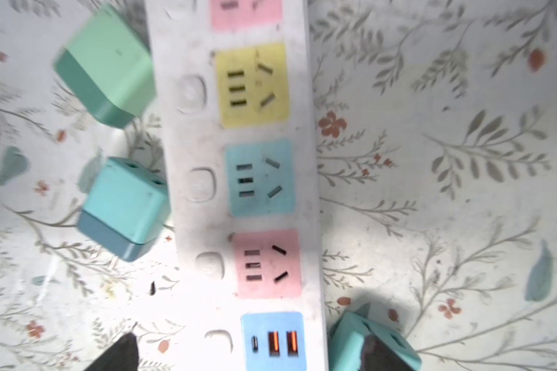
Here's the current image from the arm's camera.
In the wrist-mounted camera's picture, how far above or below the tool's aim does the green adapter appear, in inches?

up: 3.6

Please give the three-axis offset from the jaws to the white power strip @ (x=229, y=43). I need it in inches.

left: 0.3, up: 3.9, forward: 3.0

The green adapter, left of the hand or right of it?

left

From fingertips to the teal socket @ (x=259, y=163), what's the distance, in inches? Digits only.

3.0

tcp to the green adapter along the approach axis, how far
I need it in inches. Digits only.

3.4

